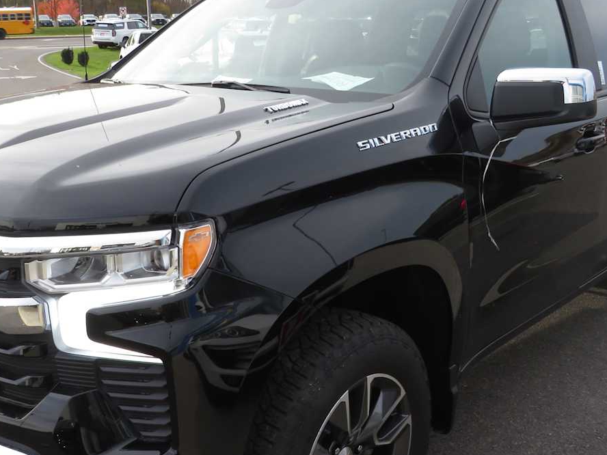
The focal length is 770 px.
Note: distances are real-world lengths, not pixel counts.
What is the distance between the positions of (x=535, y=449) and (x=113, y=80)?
7.96ft

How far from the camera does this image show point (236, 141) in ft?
6.79

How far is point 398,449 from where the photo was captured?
242cm

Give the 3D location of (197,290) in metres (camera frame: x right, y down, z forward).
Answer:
(-0.24, 0.14, 1.75)

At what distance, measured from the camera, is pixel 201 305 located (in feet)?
5.72

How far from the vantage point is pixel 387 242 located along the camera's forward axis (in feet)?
7.18

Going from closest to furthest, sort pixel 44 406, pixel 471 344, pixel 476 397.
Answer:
pixel 44 406 < pixel 471 344 < pixel 476 397

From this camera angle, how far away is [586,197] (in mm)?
3298

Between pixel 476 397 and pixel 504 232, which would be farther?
pixel 476 397

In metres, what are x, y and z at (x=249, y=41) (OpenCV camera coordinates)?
(-0.23, -0.78, 3.25)

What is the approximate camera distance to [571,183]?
3159 mm

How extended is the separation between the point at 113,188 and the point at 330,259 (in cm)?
59

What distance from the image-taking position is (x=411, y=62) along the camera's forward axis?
9.03 ft

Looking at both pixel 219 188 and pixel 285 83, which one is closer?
pixel 219 188

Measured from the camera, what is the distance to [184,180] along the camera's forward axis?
1.80 metres

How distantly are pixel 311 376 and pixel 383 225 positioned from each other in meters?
0.48

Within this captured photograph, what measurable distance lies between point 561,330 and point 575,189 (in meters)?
1.56

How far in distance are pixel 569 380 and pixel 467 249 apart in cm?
165

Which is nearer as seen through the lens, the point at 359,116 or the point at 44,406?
the point at 44,406

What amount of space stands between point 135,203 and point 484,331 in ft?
5.14

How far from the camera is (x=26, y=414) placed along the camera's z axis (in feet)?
5.77

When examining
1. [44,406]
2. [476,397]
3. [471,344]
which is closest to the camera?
[44,406]

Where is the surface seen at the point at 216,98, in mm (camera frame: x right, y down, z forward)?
(-308, -457, 2715)
